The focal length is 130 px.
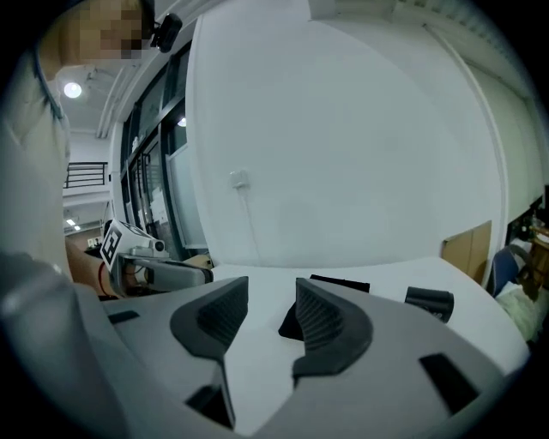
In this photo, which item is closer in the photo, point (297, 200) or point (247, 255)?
point (297, 200)

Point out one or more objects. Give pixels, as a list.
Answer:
- bag (339, 282)
- dryer (429, 303)

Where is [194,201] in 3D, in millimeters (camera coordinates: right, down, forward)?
(-893, -174, 1357)

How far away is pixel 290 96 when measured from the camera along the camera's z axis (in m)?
0.533

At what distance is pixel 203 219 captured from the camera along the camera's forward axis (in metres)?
0.826

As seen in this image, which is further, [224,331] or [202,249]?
[202,249]

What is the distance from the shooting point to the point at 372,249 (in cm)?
52.5

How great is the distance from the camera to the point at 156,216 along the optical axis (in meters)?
1.703

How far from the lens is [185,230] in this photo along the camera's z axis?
1505 mm

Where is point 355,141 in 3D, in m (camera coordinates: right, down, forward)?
(0.381, -0.339, 0.484)

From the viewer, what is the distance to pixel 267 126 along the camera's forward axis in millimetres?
603

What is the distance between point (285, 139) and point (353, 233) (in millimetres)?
563

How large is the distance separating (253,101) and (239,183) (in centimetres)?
49.2

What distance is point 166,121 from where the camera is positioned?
1.306 m

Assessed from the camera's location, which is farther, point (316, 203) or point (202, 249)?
point (202, 249)

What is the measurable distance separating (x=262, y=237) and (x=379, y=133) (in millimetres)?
798

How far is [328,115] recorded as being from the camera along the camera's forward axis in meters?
0.498

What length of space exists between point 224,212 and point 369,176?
31.31 inches
